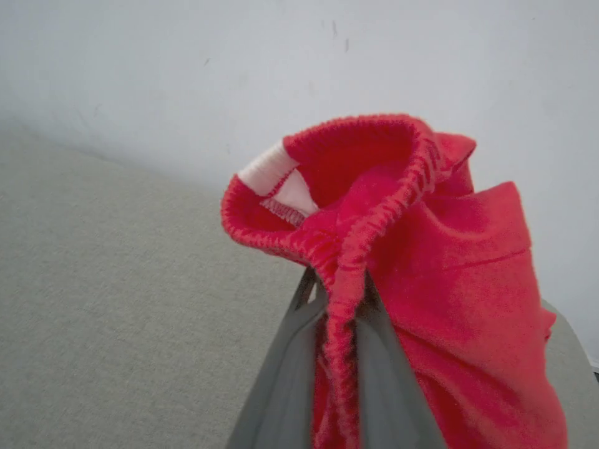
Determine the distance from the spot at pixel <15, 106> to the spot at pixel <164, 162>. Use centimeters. approximately 28.9 centimeters
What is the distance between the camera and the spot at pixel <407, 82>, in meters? approximately 0.393 meters
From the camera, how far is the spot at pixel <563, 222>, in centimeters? approximately 43.9 centimeters
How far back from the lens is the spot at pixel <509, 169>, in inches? approximately 16.5 inches
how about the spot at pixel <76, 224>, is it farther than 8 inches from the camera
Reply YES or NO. YES
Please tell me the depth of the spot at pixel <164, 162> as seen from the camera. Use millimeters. approximately 599 millimeters
